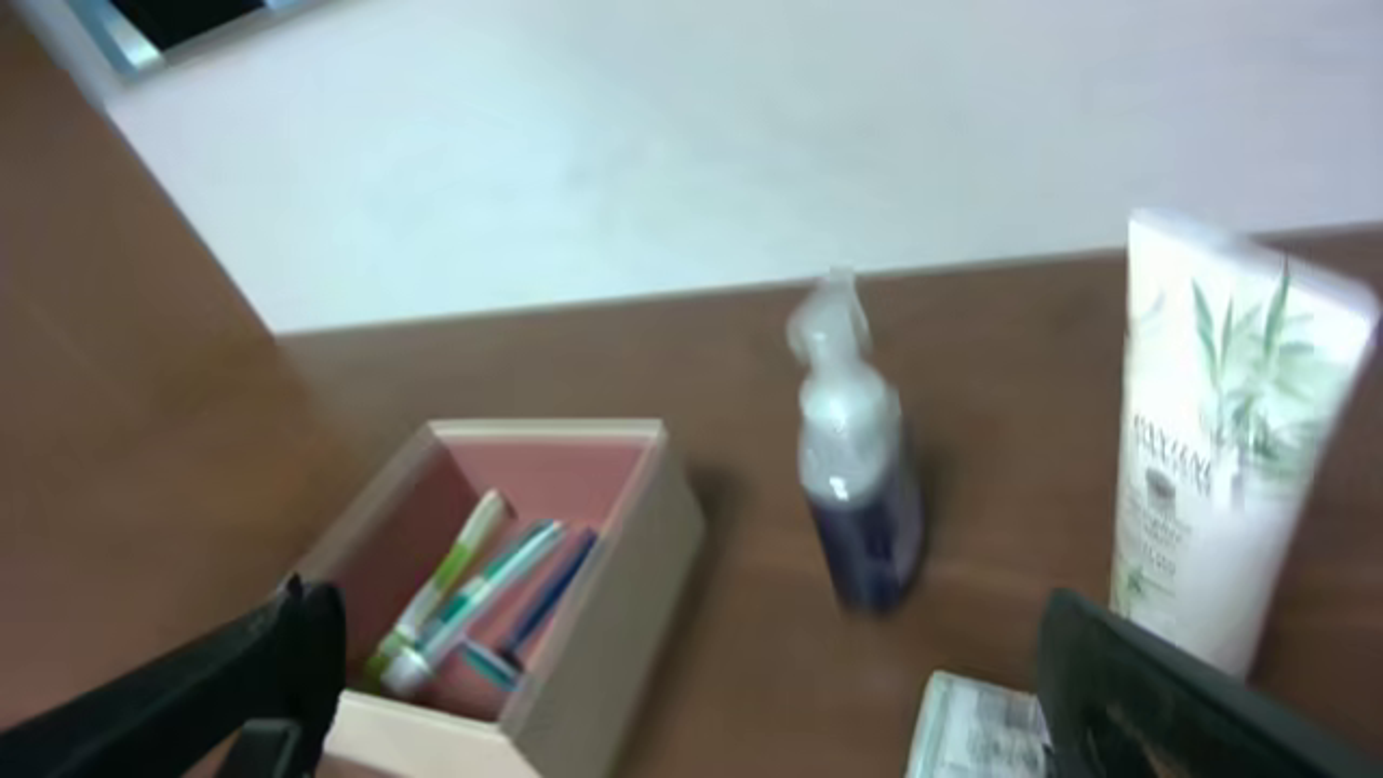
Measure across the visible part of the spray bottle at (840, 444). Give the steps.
Real span ≈ 4.9 cm
Edges: (799, 454), (902, 431)
Apparent span = √((902 − 799)² + (454 − 431)²) = 106 px
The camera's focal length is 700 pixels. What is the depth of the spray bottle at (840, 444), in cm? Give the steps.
Distance = focal length × real span ÷ apparent span = 700 × 4.9 ÷ 106 = 32.4 cm
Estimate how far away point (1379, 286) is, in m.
0.443
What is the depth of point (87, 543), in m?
0.705
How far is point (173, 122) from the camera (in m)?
0.854
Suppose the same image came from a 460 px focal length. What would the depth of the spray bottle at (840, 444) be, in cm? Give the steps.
Distance = focal length × real span ÷ apparent span = 460 × 4.9 ÷ 106 = 21.3 cm
